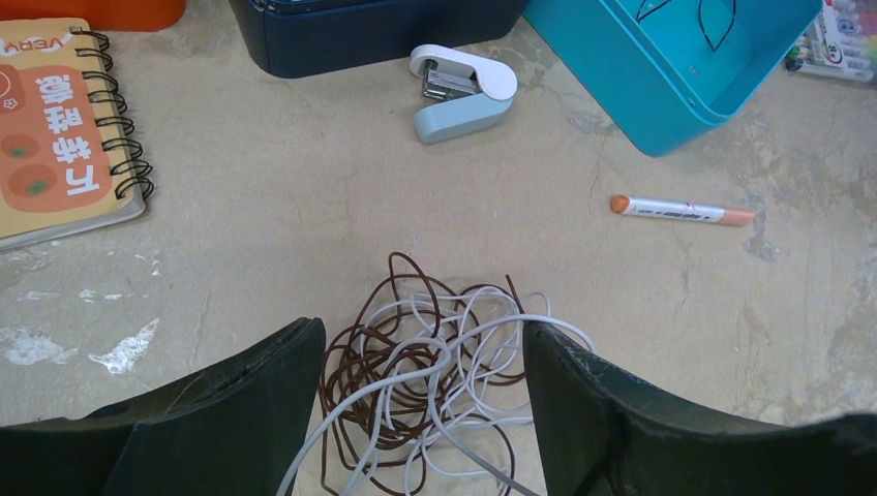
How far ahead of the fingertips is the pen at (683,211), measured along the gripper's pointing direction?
About 15.4 centimeters.
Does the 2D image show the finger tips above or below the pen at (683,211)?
The finger tips appear below the pen at (683,211) in the 2D image.
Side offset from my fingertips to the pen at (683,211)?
Best guess: 17.8 centimeters to the right.
